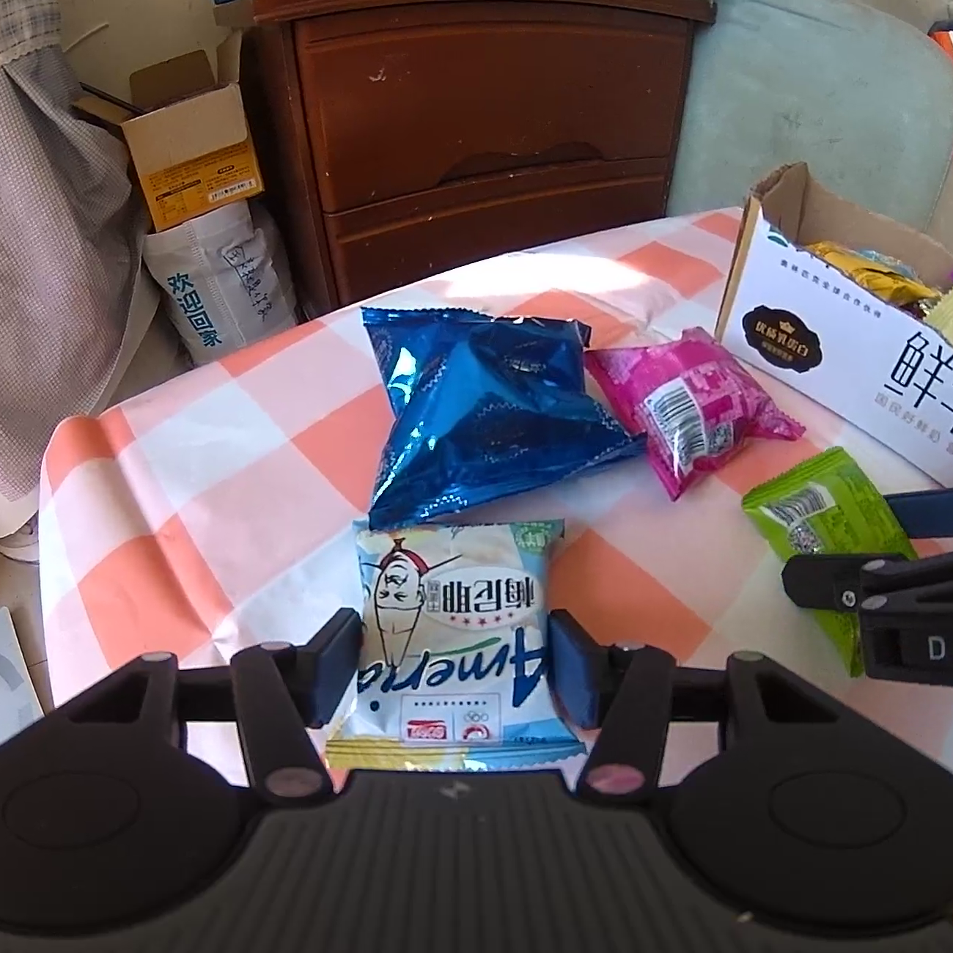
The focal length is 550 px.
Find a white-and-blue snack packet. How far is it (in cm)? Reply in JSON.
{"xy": [458, 624], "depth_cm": 14.4}
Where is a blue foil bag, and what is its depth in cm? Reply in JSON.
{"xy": [491, 433], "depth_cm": 16.7}
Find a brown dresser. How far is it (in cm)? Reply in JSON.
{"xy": [491, 125], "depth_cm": 43.6}
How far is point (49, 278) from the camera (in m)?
0.367
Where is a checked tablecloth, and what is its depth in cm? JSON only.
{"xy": [183, 514], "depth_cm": 19.7}
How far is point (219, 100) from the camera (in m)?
0.397
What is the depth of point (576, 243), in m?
0.320
